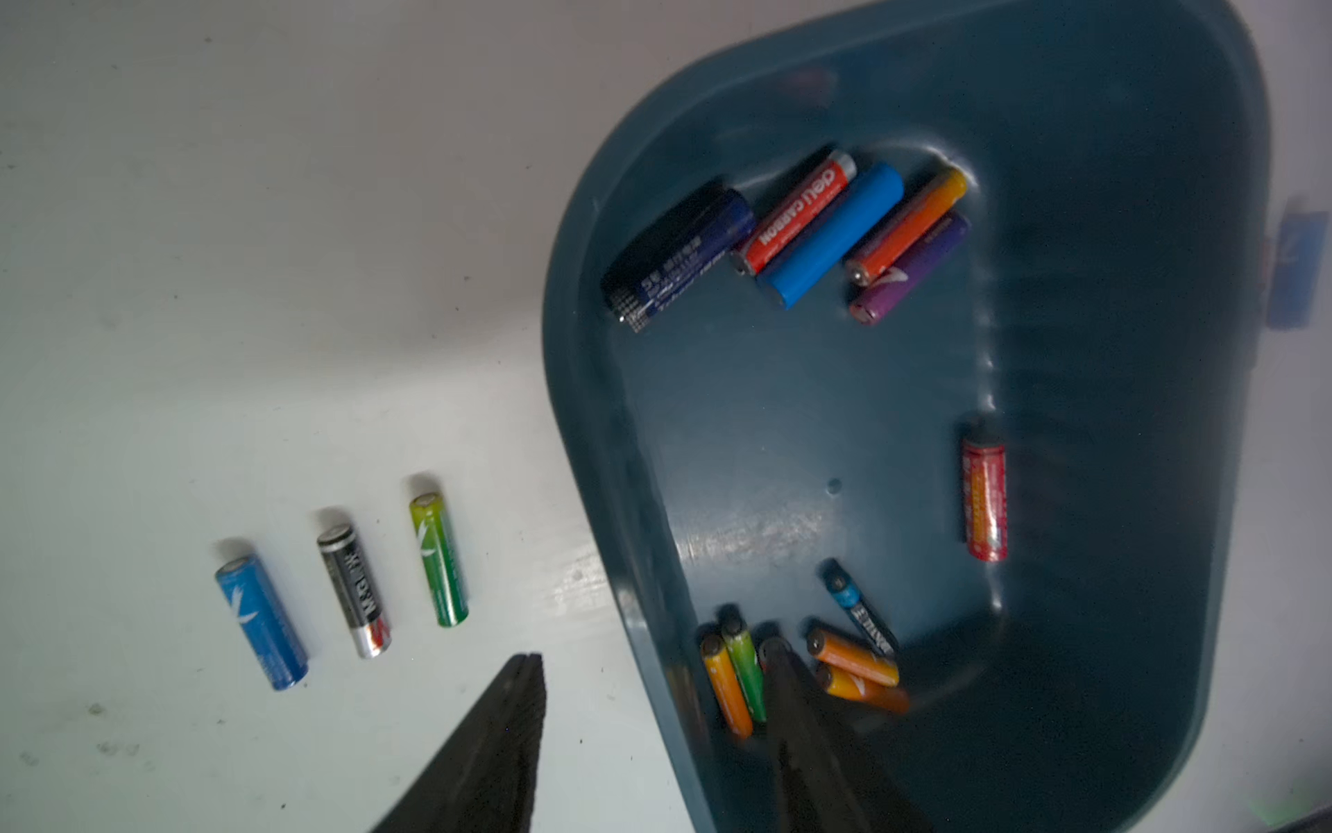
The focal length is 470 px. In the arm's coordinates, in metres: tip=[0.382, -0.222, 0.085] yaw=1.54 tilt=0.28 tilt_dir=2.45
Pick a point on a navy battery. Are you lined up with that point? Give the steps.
Navy battery: at (678, 260)
Going straight down, the gripper lands at: (651, 630)
Error right in the picture ≈ 0.016 m
Error up in the picture ≈ 0.080 m
Picture right, in the arm's axes = (cos(yaw), sin(yaw)) = (cos(1.54), sin(1.54)) = (0.031, 1.000)
Picture up, in the arm's axes = (-sin(yaw), cos(yaw)) = (-1.000, 0.031)
Move = error right × picture right + error up × picture up = 0.016 × (0.031, 1.000) + 0.080 × (-1.000, 0.031) = (-0.080, 0.018) m
Target = tip + move = (0.382, -0.222) + (-0.080, 0.018) = (0.302, -0.204) m
Distance to move = √((-0.080)² + 0.018²) = 0.082 m
Lined up (within 0.02 m)? 0.082 ≥ 0.02, so no
